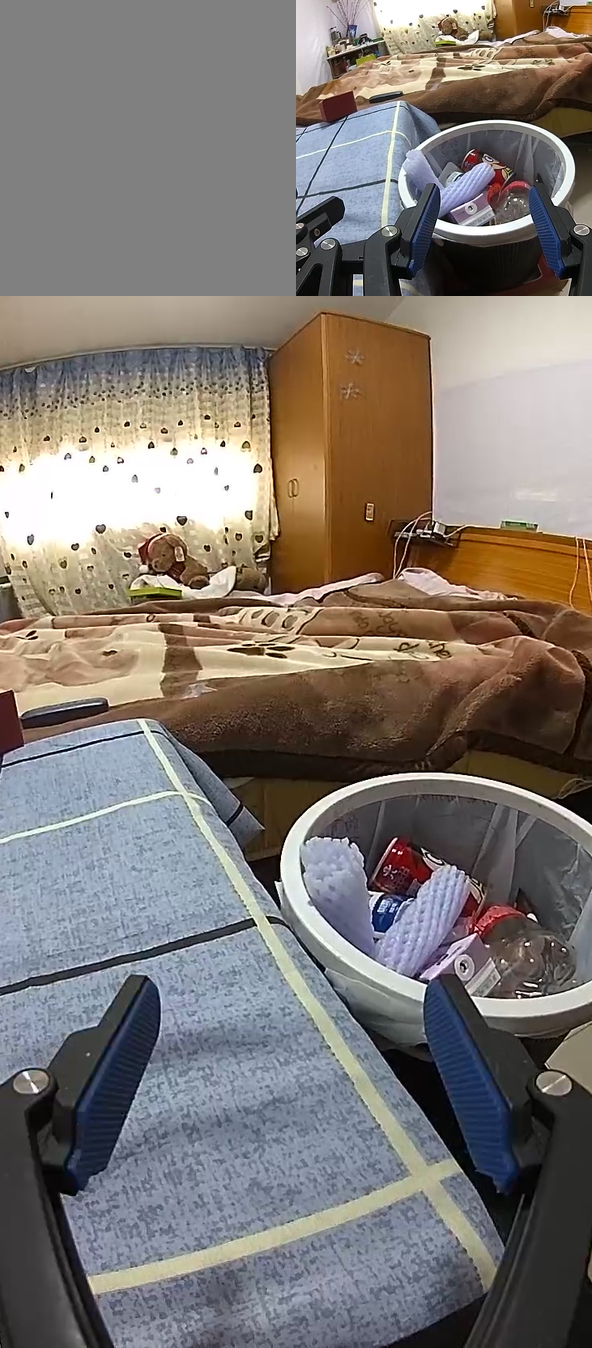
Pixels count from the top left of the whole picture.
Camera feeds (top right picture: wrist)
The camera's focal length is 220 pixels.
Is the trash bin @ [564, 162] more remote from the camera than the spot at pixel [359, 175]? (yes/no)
No.

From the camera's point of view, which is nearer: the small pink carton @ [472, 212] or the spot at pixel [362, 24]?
The small pink carton @ [472, 212], I think.

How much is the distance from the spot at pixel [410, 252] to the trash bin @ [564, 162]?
The distance is about 0.243 metres.

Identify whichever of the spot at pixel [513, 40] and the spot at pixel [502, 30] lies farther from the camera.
The spot at pixel [502, 30] is the farther one.

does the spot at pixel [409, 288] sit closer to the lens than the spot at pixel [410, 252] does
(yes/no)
No.

